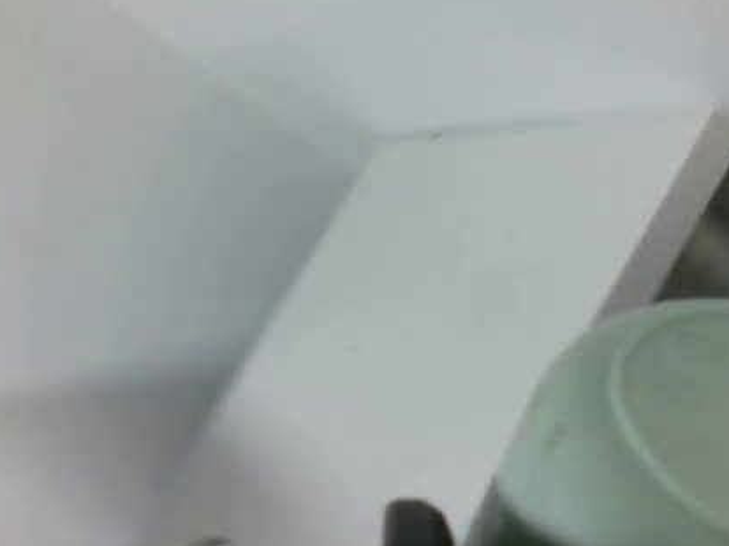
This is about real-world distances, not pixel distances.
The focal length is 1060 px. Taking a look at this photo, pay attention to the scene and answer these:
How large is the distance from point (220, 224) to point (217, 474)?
1.034 ft

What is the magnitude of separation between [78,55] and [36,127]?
94 millimetres

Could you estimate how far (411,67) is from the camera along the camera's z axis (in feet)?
3.08

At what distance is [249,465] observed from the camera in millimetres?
1085

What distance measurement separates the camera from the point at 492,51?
2.722 feet

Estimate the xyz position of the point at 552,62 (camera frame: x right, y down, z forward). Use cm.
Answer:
(13.8, -15.5, 79.6)

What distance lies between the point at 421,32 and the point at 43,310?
595 millimetres

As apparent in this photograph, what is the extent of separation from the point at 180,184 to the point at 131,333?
18.9 cm

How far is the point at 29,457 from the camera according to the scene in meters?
1.23

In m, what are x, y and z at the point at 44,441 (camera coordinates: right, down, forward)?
(-0.376, 0.198, 1.236)

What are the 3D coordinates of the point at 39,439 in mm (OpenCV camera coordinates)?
(-381, 196, 1234)

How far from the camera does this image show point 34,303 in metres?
1.21

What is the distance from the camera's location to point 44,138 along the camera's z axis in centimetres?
118.6

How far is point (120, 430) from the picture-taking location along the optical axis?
1.27 meters

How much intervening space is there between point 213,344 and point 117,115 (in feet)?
0.99

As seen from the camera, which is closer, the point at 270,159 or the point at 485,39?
the point at 485,39

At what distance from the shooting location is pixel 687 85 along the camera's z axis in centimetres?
73.2

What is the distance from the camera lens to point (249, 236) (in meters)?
1.30

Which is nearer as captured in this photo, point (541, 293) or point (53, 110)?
point (541, 293)

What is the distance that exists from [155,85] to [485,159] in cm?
42.3
